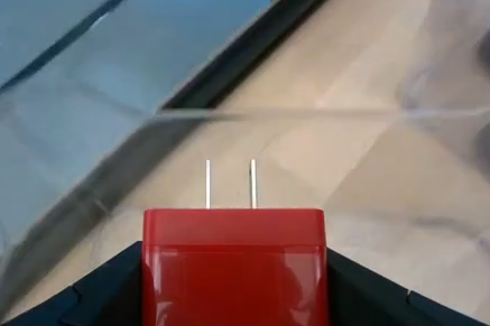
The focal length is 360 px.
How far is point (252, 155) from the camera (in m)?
0.236
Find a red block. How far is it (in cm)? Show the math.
Location: (231, 283)
Endpoints: (141, 300), (327, 300)
Span in pixels = 327 - 141 = 186 px
Physical span: about 4.3 cm
Depth = focal length * physical span / span in pixels = 360 * 4.3 / 186 = 8.3 cm
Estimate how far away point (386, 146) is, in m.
0.225
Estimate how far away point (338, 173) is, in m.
0.222
